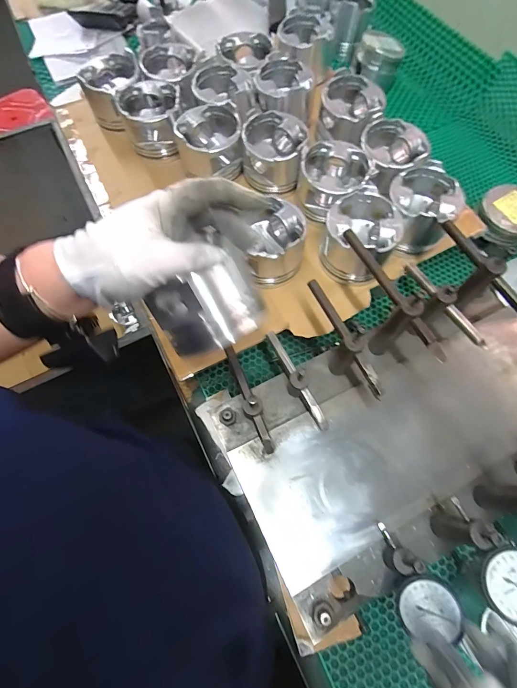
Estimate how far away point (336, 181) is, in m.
0.46
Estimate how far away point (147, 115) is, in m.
0.50
